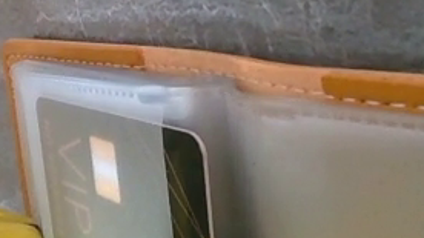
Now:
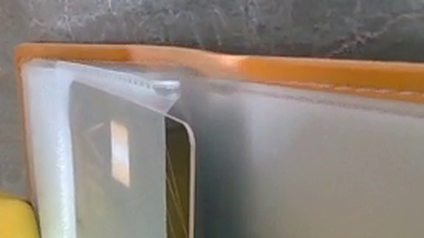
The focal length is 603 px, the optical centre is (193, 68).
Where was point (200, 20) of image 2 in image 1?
[244, 19]
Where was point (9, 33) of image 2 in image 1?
[15, 27]
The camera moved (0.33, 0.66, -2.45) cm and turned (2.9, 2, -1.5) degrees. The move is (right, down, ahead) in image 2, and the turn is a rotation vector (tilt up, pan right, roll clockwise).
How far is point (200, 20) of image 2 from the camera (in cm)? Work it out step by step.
Same point in image 1: (244, 19)
Lens distortion: small
Corrected for the turn = (244, 19) rotated by (-2.9, -2, 1.5) degrees = (224, 51)
Parallax in y = 51 − 20 = 31 px
Pixels from centre = 51 − 68 = -17 px
Depth = (focal length × move down − pixels from centre × move ahead) ÷ parallax = (603 × 0.66 − (-17) × (-2.45)) ÷ 31 = (397.98 − 41.65) ÷ 31 = 356.33 ÷ 31 = 11.5 cm
